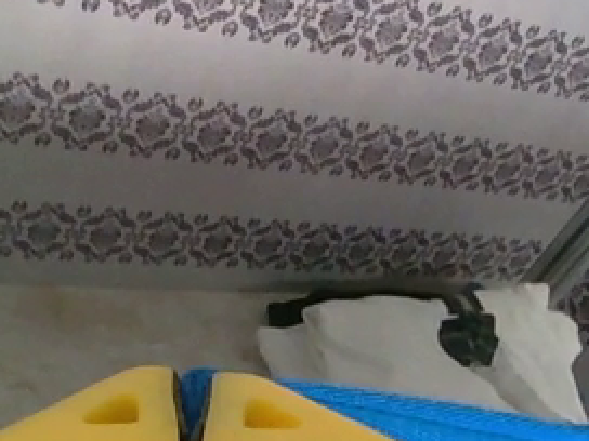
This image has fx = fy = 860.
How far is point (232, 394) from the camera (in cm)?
8.4
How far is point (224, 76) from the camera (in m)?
0.72
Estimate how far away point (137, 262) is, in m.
0.84
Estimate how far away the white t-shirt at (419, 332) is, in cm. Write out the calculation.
Physical size ≈ 31.1 cm
Edges: (266, 310), (576, 356)
Apparent size = √((576 − 266)² + (356 − 310)²) = 313 px
Depth = focal length × physical size / apparent size = 860 × 31.1 / 313 = 85.5 cm
